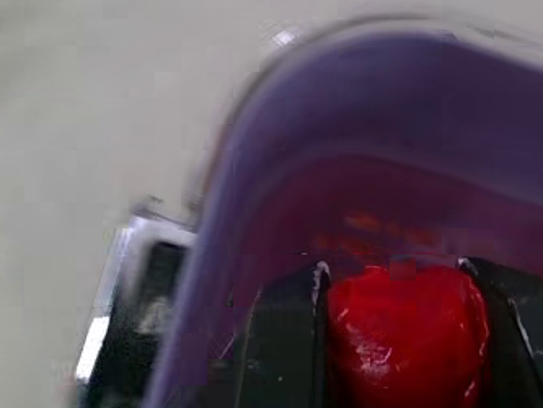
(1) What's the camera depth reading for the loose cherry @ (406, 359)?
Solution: The distance from the camera to the loose cherry @ (406, 359) is 0.070 meters.
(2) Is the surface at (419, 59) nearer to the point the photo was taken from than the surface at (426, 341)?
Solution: no
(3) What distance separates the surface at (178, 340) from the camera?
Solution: From where the picture was taken, the surface at (178, 340) is about 0.099 meters away.
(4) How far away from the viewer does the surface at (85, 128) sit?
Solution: In camera coordinates, the surface at (85, 128) has a depth of 0.184 meters.
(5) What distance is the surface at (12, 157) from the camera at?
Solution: Along the camera's viewing axis, the surface at (12, 157) is 0.181 meters out.
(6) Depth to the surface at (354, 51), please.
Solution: The z-distance from the camera to the surface at (354, 51) is 0.114 meters.
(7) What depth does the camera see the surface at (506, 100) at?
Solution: From the lens, the surface at (506, 100) is about 0.125 meters away.
